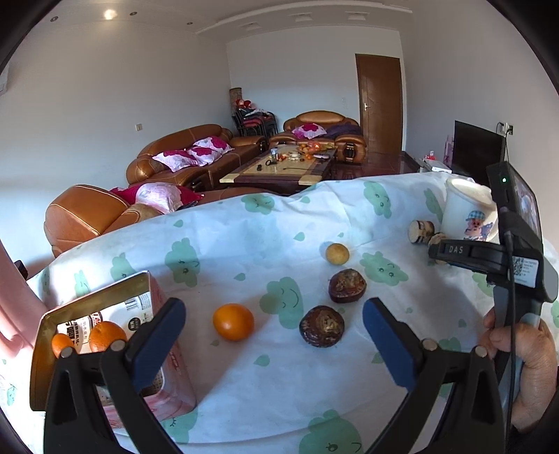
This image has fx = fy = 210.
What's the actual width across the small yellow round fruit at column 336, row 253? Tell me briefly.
Just about 29 millimeters.
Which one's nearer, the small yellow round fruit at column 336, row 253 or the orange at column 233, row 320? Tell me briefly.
The orange is the nearer one.
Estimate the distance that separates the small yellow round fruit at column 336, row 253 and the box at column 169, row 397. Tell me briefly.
Around 224 millimeters, point to point.
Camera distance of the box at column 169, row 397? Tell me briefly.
Roughly 103 millimeters from the viewpoint.
